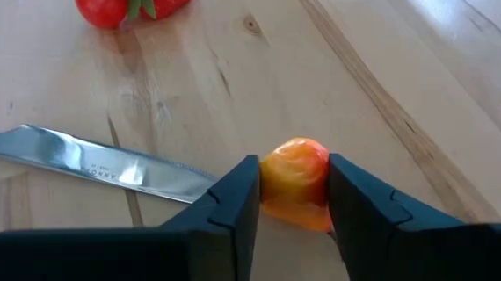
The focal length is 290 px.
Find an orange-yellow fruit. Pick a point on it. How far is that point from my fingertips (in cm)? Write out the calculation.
Where the fingertips would meet: at (297, 169), depth ~ 10.9 cm
Orange-yellow fruit: at (296, 180), depth ~ 9.7 cm
Forward = object depth - fingertip depth = 9.7 - 10.9 = -1.2 cm
Right of the fingertips ~ -0.1 cm
Down from the fingertips ~ 0.2 cm
Total distance = sqrt(forward**2 + right**2 + down**2) = sqrt((-1.2)**2 + (-0.1)**2 + 0.2**2) = 1.2 cm
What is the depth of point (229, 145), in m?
0.127
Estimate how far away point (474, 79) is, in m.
0.160
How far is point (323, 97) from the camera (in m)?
0.144
